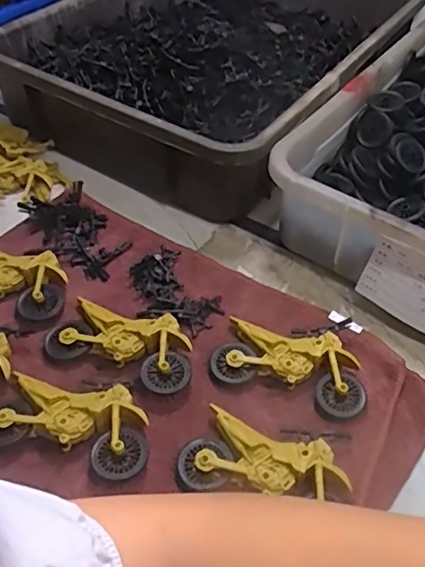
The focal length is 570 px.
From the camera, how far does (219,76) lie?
2.062ft

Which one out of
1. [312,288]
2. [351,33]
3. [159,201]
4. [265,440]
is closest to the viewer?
[265,440]

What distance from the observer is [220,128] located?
2.066ft

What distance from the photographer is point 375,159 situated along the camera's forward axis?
1.856ft

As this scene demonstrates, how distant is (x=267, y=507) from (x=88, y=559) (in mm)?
96

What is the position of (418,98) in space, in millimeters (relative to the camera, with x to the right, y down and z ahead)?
(224, -201, 602)

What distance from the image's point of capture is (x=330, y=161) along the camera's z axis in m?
0.57

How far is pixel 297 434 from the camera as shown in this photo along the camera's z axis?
1.322 ft

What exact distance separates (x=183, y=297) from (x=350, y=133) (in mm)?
259

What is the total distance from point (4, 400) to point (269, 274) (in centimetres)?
24.6

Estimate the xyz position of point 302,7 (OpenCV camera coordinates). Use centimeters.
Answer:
(13.9, -42.7, 85.5)

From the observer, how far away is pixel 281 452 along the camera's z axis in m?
0.39

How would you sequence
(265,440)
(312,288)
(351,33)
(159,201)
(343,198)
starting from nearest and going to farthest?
(265,440) → (343,198) → (312,288) → (159,201) → (351,33)

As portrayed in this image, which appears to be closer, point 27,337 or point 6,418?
point 6,418

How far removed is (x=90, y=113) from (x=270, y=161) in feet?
0.66

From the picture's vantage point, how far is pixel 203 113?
0.63 meters

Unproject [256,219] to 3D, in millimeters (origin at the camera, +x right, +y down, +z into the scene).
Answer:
(45, -65, 578)

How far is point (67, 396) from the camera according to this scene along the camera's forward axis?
415mm

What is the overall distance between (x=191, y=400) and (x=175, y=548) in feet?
0.62

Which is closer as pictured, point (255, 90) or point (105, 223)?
point (105, 223)

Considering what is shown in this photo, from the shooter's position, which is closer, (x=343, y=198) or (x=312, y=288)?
(x=343, y=198)

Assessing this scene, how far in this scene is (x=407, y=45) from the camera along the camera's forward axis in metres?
0.63

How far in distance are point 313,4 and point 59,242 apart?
57.9cm
